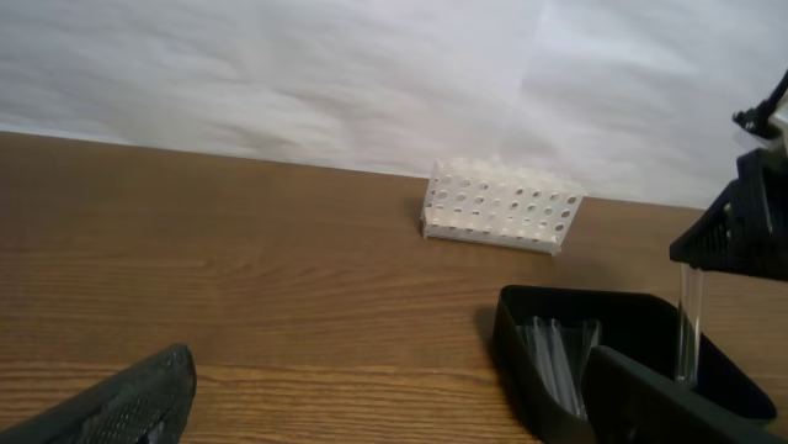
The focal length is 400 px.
jaw tip to the tray near 523,358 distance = 246 millimetres
the test tube near 690,323 offset from the gripper tips along pointing direction = 206 millimetres
the test tube near 690,323 side relative to gripper (left/right) = Right
